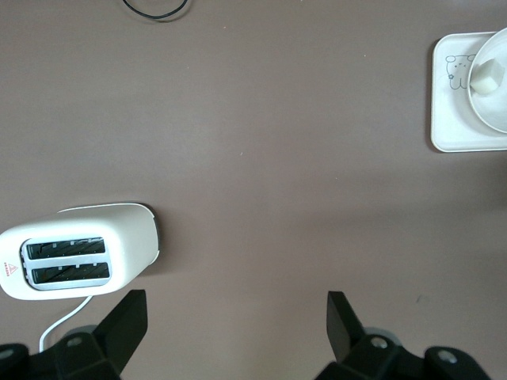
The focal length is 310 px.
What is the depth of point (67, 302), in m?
0.666
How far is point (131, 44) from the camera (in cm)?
59.9
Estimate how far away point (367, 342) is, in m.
0.105
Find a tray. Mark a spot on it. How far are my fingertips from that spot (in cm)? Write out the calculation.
Where the fingertips would meet: at (236, 309), depth ≈ 16.4 cm
Tray: at (458, 131), depth ≈ 60.1 cm
Ahead = object depth − fingertip depth = 60.1 − 16.4 = 43.7 cm
Right of the fingertips ≈ 41.0 cm
Down from the fingertips ≈ -18.6 cm
Straight-line distance = √(ahead² + right² + down²) = √(43.7² + 41.0² + (-18.6)²) = 62.7 cm
